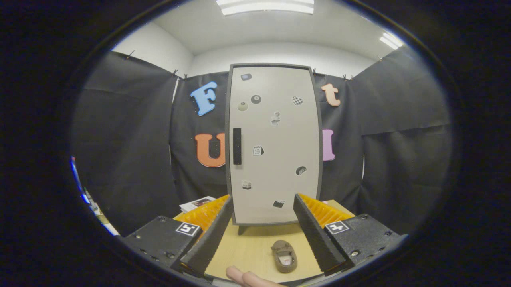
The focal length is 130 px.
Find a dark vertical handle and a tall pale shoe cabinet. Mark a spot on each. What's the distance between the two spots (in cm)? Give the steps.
Dark vertical handle: at (236, 146), depth ≈ 45.2 cm
Tall pale shoe cabinet: at (274, 143), depth ≈ 46.8 cm
Gap across the image ≈ 13.5 cm
Depth gap = 46.8 - 45.2 = 1.6 cm
Distance = sqrt(gap across the image^2 + depth gap^2) = sqrt(13.5^2 + 1.6^2) = 13.6 cm
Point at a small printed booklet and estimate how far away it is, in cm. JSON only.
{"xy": [196, 203], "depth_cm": 65.0}
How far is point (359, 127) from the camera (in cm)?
92.3
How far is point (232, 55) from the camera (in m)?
1.37
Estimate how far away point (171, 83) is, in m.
0.95
